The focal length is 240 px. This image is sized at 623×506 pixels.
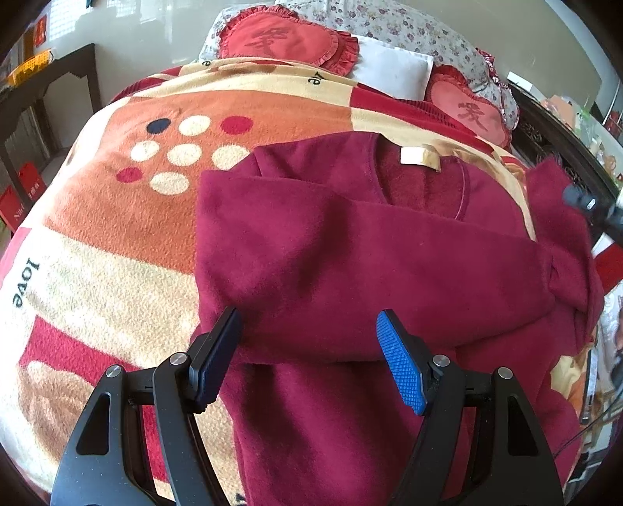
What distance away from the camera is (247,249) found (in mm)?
151

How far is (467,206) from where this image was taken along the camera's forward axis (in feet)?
0.68

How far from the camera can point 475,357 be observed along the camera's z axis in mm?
140

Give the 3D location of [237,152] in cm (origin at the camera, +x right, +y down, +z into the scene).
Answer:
(-7.0, -10.1, 21.3)

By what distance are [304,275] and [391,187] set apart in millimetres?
128

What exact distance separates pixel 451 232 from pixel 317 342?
16.1cm

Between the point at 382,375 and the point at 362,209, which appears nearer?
the point at 382,375

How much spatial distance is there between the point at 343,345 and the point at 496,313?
0.15m

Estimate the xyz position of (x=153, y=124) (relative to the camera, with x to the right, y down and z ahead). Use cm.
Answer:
(-18.7, -15.8, 21.4)

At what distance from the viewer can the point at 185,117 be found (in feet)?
0.72

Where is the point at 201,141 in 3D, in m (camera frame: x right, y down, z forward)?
(-0.112, -0.118, 0.213)

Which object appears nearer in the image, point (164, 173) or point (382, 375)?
point (382, 375)

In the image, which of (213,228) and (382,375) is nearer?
(382,375)

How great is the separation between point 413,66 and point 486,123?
324mm

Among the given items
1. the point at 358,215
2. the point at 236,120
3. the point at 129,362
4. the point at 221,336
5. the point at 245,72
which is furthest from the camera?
the point at 245,72

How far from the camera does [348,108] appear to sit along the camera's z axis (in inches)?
10.34

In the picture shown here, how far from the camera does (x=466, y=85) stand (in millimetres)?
605

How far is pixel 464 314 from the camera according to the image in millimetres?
154

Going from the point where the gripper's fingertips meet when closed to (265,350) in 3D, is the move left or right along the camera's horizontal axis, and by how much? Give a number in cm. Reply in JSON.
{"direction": "left", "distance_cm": 2.3}

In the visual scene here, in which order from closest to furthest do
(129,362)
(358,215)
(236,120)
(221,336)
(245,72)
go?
(221,336)
(129,362)
(358,215)
(236,120)
(245,72)

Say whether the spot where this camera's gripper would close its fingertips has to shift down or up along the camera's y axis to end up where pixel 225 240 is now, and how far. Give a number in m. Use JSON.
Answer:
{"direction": "up", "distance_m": 0.045}

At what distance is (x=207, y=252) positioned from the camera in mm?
148

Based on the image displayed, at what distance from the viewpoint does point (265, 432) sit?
0.10 m

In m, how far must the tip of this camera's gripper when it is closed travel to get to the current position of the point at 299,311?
0.01

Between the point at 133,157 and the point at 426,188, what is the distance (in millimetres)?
316

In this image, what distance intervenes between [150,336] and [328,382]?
4.75 inches

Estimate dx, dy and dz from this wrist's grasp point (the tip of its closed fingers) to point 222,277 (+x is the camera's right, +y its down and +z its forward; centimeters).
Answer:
(-5.1, -2.1, 0.8)
